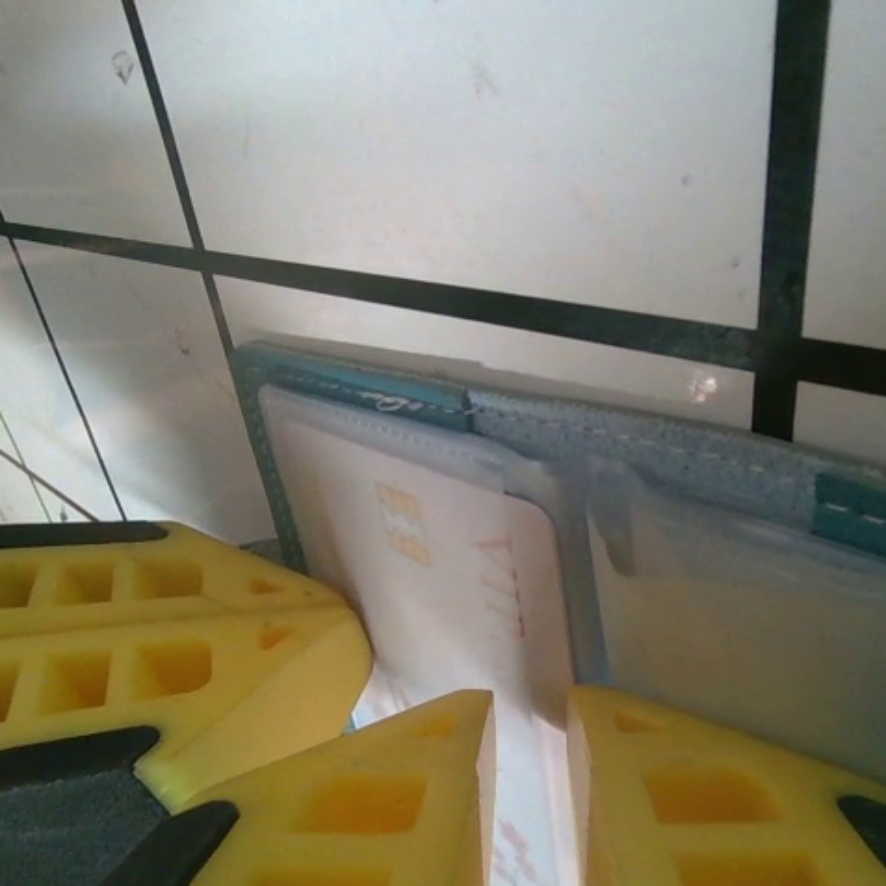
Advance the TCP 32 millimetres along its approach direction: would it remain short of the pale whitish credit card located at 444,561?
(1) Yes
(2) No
2
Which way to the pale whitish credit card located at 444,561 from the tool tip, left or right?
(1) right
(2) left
2
